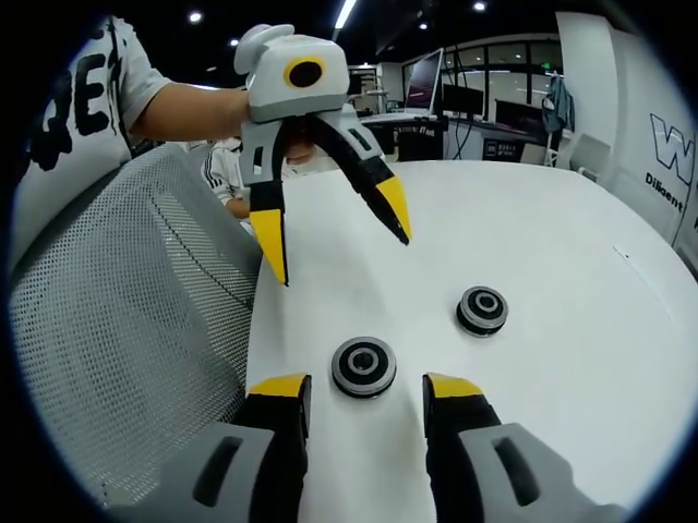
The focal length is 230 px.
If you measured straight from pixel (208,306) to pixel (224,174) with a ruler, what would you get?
85.6 cm.

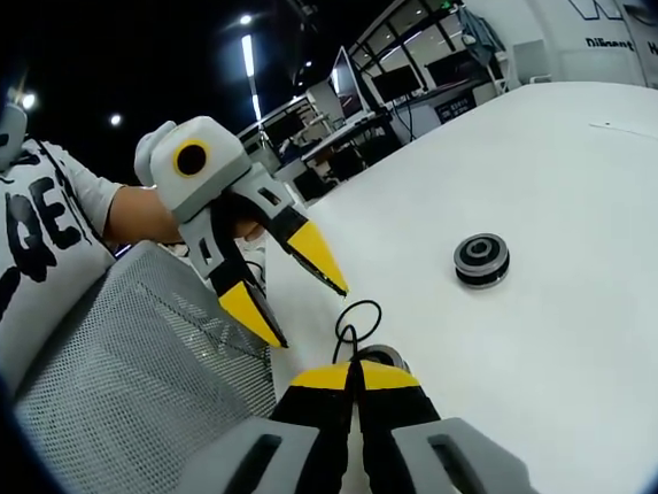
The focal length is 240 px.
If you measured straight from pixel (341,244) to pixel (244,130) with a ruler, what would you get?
504.0 cm.

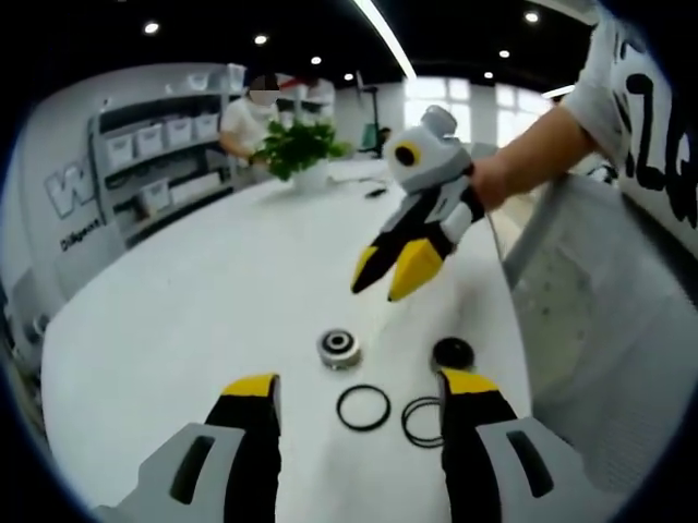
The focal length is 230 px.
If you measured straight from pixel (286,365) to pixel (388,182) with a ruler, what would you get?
84.9 cm.

